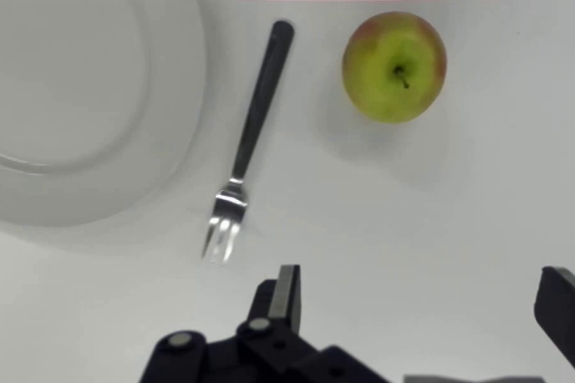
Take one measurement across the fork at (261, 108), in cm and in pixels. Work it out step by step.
Actual span ≈ 19.8 cm
Endpoints: (212, 260), (289, 23)
Span in pixels = √((289 − 212)² + (260 − 23)²) = 249 px
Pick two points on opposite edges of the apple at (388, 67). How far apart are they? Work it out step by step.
Actual span ≈ 6.4 cm
Endpoints: (342, 67), (446, 67)
Span in pixels = 446 − 342 = 104 px
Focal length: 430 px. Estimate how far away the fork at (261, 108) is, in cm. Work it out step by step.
Distance from the camera = focal length × actual span / span in pixels = 430 × 19.8 / 249 = 34.2 cm
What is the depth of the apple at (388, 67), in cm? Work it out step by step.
Distance from the camera = focal length × actual span / span in pixels = 430 × 6.4 / 104 = 26.5 cm
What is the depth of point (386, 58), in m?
0.259
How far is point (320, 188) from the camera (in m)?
0.353
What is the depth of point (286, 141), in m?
0.339
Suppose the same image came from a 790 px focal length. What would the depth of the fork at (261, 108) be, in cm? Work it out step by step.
Distance from the camera = focal length × actual span / span in pixels = 790 × 19.8 / 249 = 62.8 cm
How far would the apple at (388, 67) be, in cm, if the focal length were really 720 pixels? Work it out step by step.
Distance from the camera = focal length × actual span / span in pixels = 720 × 6.4 / 104 = 44.3 cm
